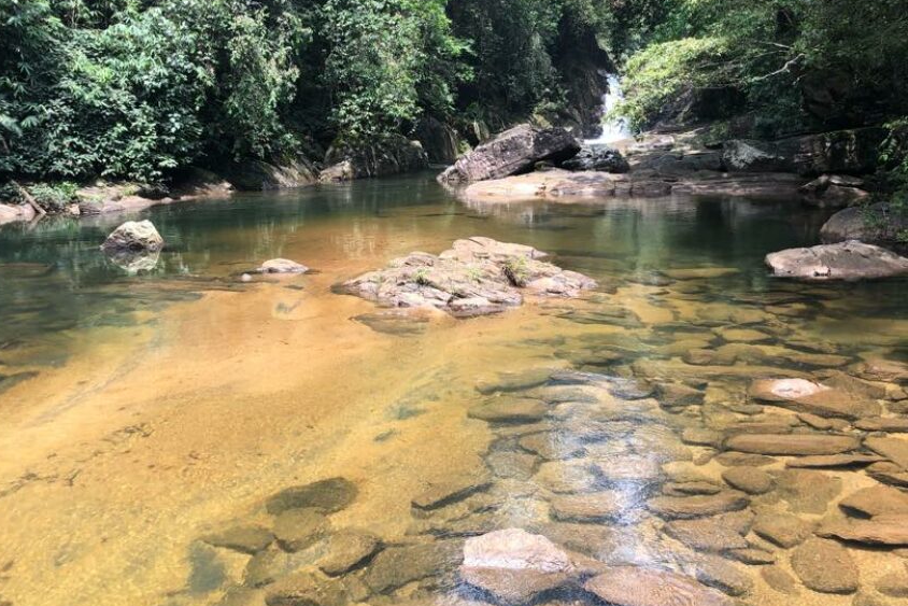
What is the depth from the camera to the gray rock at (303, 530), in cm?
299.2
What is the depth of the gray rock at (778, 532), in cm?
285.7
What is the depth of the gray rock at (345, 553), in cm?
280.7
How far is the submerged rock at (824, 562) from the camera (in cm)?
260.2
